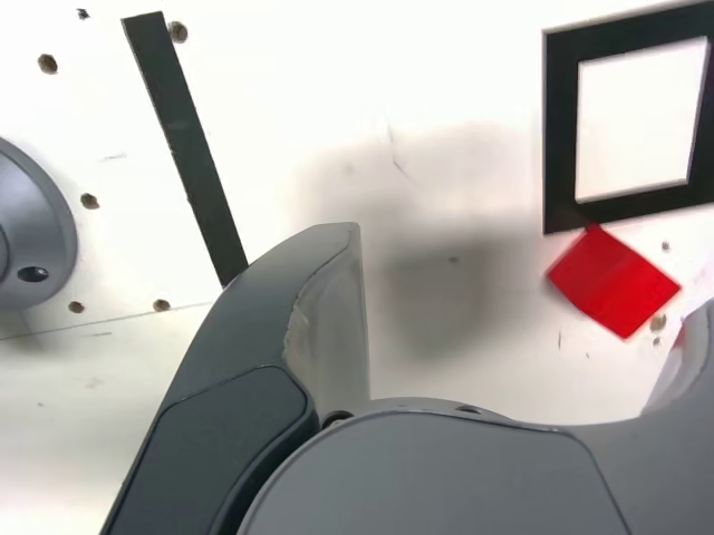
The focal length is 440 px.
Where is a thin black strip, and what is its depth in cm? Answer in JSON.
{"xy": [150, 41], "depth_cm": 20.0}
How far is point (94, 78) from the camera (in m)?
0.206
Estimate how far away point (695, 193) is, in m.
0.242
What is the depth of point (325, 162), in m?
0.228
